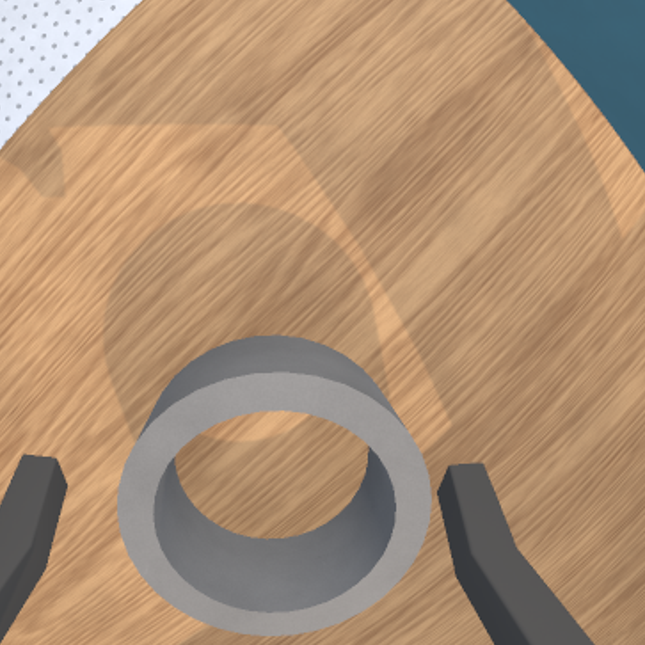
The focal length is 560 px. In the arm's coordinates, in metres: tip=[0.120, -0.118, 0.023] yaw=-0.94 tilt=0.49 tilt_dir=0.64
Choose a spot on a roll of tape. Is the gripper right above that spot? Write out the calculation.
Roll of tape: pixel (286, 567)
Spot straight below the gripper: (254, 386)
Offset right in the image ≈ 0.013 m
Offset up in the image ≈ -0.067 m
Image right, in the arm's axes = (cos(yaw), sin(yaw)) = (cos(-0.94), sin(-0.94)) = (0.590, -0.808)
Image up, in the arm's axes = (-sin(yaw), cos(yaw)) = (0.808, 0.590)
Move = offset right · image right + offset up · image up = 0.013 · (0.590, -0.808) + (-0.067) · (0.808, 0.590) = (-0.046, -0.050) m
Target = tip + move = (0.120, -0.118) + (-0.046, -0.050) = (0.074, -0.168) m
Distance to move = √((-0.046)² + (-0.050)²) = 0.068 m
Lined up (within 0.02 m)? 0.068 ≥ 0.02, so no
